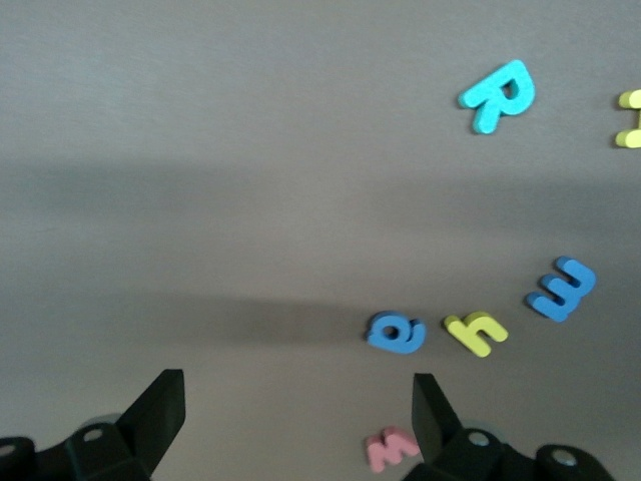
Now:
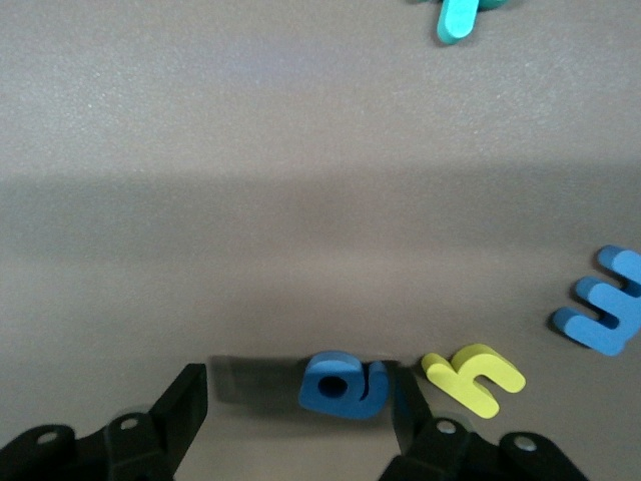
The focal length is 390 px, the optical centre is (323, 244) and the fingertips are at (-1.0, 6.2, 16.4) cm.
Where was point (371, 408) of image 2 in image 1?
[413, 346]
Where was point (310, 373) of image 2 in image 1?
[376, 324]
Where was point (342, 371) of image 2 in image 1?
[396, 323]
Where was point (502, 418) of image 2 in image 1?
[492, 357]
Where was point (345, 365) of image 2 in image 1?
[398, 320]
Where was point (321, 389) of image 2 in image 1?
[384, 334]
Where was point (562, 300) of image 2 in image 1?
[532, 287]
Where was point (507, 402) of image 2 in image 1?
[495, 347]
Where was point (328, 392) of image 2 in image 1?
[387, 336]
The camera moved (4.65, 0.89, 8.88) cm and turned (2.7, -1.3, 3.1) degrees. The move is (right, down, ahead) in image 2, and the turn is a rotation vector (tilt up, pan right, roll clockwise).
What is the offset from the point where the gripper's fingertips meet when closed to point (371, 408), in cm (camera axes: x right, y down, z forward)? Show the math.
In image 1: (413, 346)
Lens distortion: small
Without the rotation = (413, 346) rotated by (-2.7, 1.3, -3.1) degrees = (430, 361)
Shift in x = 430 − 371 = 59 px
Pixels from centre = 430 − 323 = 107 px
Depth = (focal length × move right − pixels from centre × move ahead) ÷ shift = (390 × 4.65 − 107 × 8.88) ÷ 59 = (1813.5 − 950.16) ÷ 59 = 863.34 ÷ 59 = 14.6 cm
Right of the camera = (x − centre x) × depth ÷ focal length = (371 − 323) × 14.6 ÷ 390 = 1.8 cm
Down from the camera = (y − centre y) × depth ÷ focal length = (408 − 244) × 14.6 ÷ 390 = 6.1 cm
Offset = (right, down, depth) − fingertips = (1.8, 6.1, 14.6) − (-1.0, 6.2, 16.4) = (2.8, -0.1, -1.8) cm
Would closing now pinch that exact spot? maybe
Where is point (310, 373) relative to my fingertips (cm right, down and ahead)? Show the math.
In image 1: (376, 324)
Lens distortion: small
Without the rotation = (376, 324) rotated by (-2.7, 1.3, -3.1) degrees = (390, 340)
Shift in x = 390 − 310 = 80 px
Pixels from centre = 390 − 323 = 67 px
Depth = (focal length × move right − pixels from centre × move ahead) ÷ shift = (390 × 4.65 − 67 × 8.88) ÷ 80 = (1813.5 − 594.96) ÷ 80 = 1218.54 ÷ 80 = 15.2 cm
Right of the camera = (x − centre x) × depth ÷ focal length = (310 − 323) × 15.2 ÷ 390 = -0.5 cm
Down from the camera = (y − centre y) × depth ÷ focal length = (373 − 244) × 15.2 ÷ 390 = 5.0 cm
Offset = (right, down, depth) − fingertips = (-0.5, 5.0, 15.2) − (-1.0, 6.2, 16.4) = (0.5, -1.2, -1.2) cm
Would closing now pinch that exact spot? maybe
